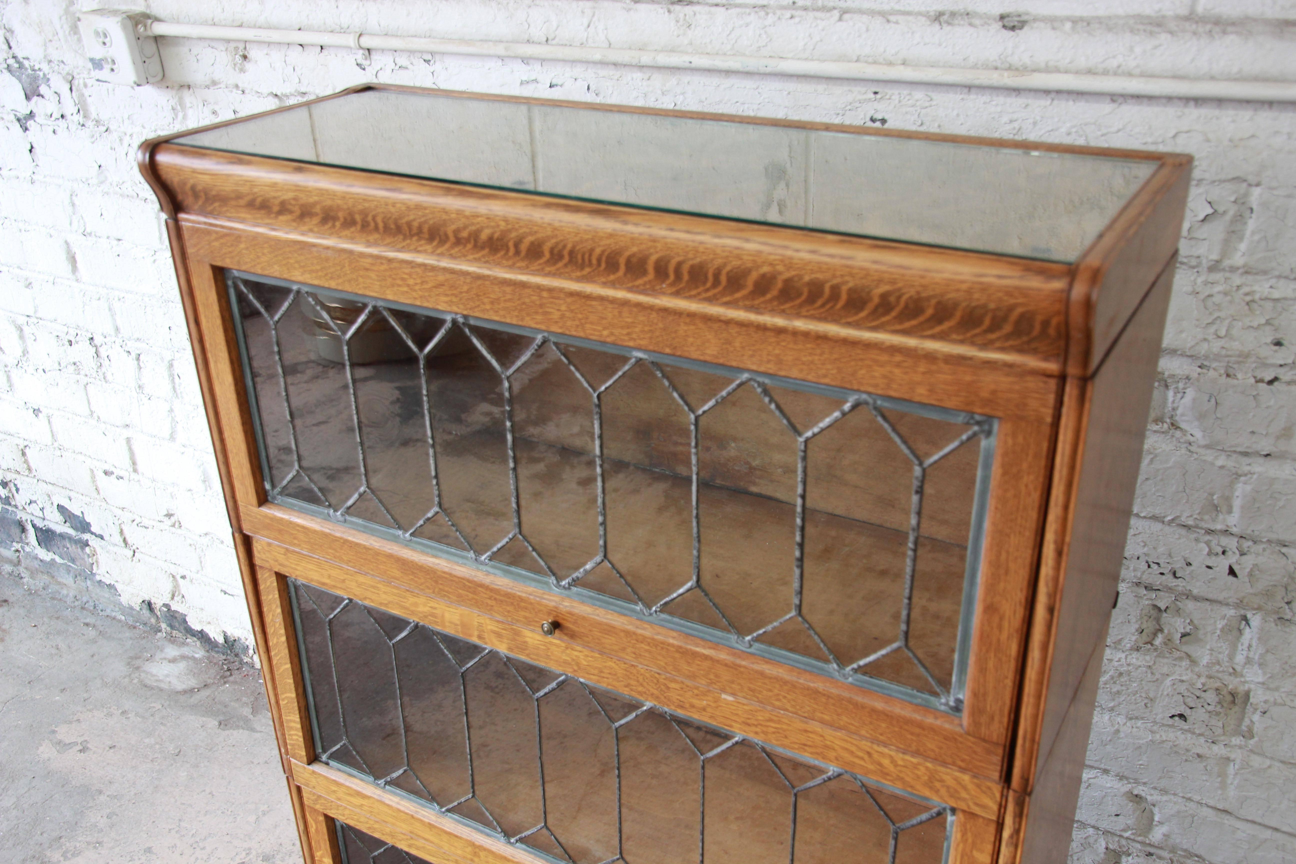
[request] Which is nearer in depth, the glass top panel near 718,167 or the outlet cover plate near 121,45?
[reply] glass top panel
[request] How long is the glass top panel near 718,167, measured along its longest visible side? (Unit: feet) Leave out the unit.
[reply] 2.3
